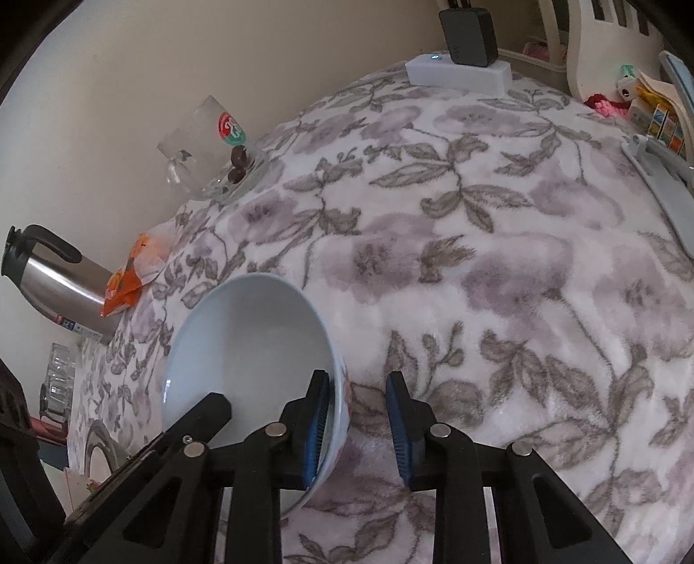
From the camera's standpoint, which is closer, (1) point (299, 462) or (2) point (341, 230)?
(1) point (299, 462)

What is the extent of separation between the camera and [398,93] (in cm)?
25.5

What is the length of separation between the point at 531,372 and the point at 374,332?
0.08 metres

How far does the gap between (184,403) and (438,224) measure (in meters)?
0.18

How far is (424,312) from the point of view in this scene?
13.4 cm

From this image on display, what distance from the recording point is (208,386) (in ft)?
0.45

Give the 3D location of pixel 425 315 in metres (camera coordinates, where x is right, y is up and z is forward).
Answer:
(0.040, -0.016, 0.133)

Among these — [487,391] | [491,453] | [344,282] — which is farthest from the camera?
[344,282]

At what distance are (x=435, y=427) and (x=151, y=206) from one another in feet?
1.69

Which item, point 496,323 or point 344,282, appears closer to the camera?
point 496,323

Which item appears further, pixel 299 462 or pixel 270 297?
pixel 270 297

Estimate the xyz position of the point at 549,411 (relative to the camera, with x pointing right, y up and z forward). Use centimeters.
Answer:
(8.9, -5.5, 8.6)

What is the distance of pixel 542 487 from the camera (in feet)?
0.14

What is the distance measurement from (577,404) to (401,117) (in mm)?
264

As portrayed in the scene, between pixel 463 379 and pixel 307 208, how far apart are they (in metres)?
0.17

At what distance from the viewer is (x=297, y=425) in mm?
78

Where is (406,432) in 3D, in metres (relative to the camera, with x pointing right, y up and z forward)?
(0.019, -0.047, 0.076)

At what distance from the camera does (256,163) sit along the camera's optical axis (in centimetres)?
27.9

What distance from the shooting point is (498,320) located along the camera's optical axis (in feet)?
0.38

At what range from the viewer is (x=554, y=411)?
0.276 ft

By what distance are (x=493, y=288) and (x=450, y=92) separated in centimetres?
23.0

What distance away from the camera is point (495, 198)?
145 millimetres

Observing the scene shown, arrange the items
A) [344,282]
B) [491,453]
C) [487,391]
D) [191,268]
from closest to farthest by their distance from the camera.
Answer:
[491,453], [487,391], [344,282], [191,268]
